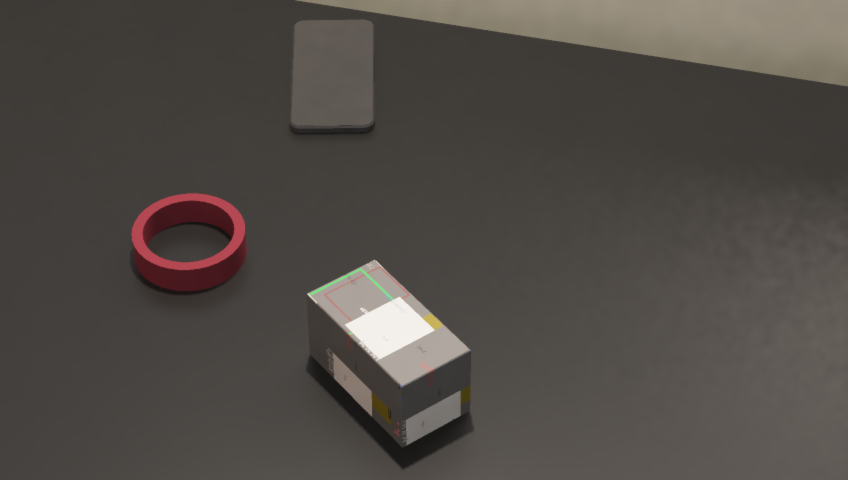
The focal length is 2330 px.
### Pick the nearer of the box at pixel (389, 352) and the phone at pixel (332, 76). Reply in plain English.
Going with the box.

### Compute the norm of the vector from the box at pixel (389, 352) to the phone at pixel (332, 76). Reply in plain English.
It's about 42 cm.

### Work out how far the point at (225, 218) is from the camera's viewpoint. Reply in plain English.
The depth is 195 cm.

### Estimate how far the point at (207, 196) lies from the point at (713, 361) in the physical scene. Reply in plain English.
I'd say 45 cm.

